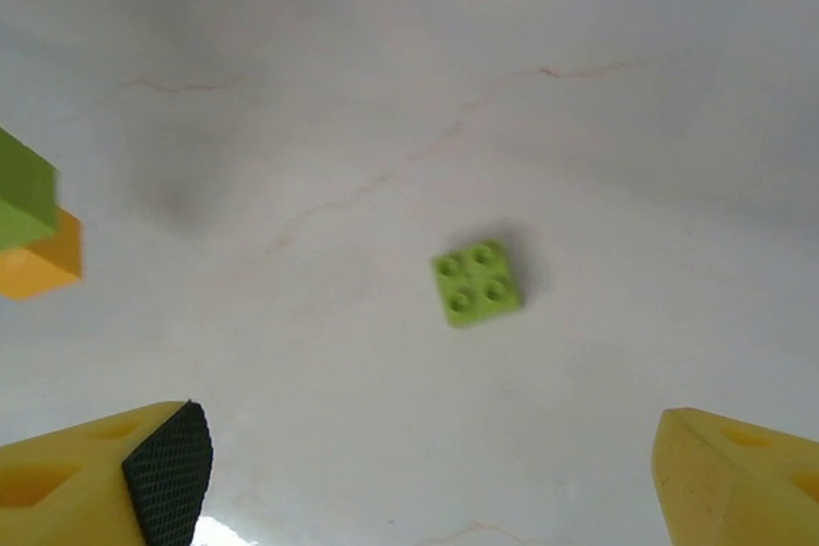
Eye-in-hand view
Q: As a shutter curtain closes across the frame starting from the right, which is hidden last, the orange brick at (35, 269) or the green brick at (477, 285)?
A: the orange brick
Q: If the orange brick at (35, 269) were nudged slightly to the right from the camera's view, would the orange brick at (35, 269) and the green brick at (477, 285) end up further apart or closer together?
A: closer together
